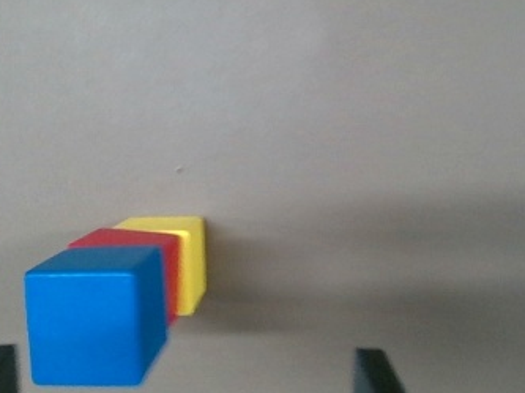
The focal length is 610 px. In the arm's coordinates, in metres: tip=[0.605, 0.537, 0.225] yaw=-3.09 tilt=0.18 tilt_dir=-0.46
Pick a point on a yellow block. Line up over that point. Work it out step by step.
Yellow block: at (188, 229)
Spot straight below the gripper: (267, 231)
Offset right in the picture ~ -0.043 m
Offset up in the picture ~ 0.006 m
Picture right, in the arm's axes = (cos(yaw), sin(yaw)) = (cos(-3.09), sin(-3.09)) = (-0.999, -0.052)
Picture up, in the arm's axes = (-sin(yaw), cos(yaw)) = (0.052, -0.999)
Move = offset right * picture right + offset up * picture up = -0.043 * (-0.999, -0.052) + 0.006 * (0.052, -0.999) = (0.043, -0.004) m
Target = tip + move = (0.605, 0.537) + (0.043, -0.004) = (0.648, 0.533) m
Length of the move = sqrt(0.043**2 + (-0.004)**2) = 0.043 m
Lined up to begin with (within 0.02 m)? 0.043 >= 0.02, so no
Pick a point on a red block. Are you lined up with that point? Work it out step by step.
Red block: at (160, 245)
Spot straight below the gripper: (267, 231)
Offset right in the picture ~ -0.043 m
Offset up in the picture ~ 0.008 m (as if seen from straight overhead; perspective puts the point's pixel below the landing spot)
Picture right, in the arm's axes = (cos(yaw), sin(yaw)) = (cos(-3.09), sin(-3.09)) = (-0.999, -0.052)
Picture up, in the arm's axes = (-sin(yaw), cos(yaw)) = (0.052, -0.999)
Move = offset right * picture right + offset up * picture up = -0.043 * (-0.999, -0.052) + 0.008 * (0.052, -0.999) = (0.043, -0.006) m
Target = tip + move = (0.605, 0.537) + (0.043, -0.006) = (0.648, 0.531) m
Length of the move = sqrt(0.043**2 + (-0.006)**2) = 0.043 m
Lined up (within 0.02 m)? 0.043 >= 0.02, so no
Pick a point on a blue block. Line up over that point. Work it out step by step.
Blue block: at (93, 300)
Spot straight below the gripper: (267, 231)
Offset right in the picture ~ -0.053 m
Offset up in the picture ~ -0.002 m
Picture right, in the arm's axes = (cos(yaw), sin(yaw)) = (cos(-3.09), sin(-3.09)) = (-0.999, -0.052)
Picture up, in the arm's axes = (-sin(yaw), cos(yaw)) = (0.052, -0.999)
Move = offset right * picture right + offset up * picture up = -0.053 * (-0.999, -0.052) + (-0.002) * (0.052, -0.999) = (0.053, 0.005) m
Target = tip + move = (0.605, 0.537) + (0.053, 0.005) = (0.658, 0.542) m
Length of the move = sqrt(0.053**2 + 0.005**2) = 0.053 m
Lined up to begin with (within 0.02 m)? 0.053 >= 0.02, so no
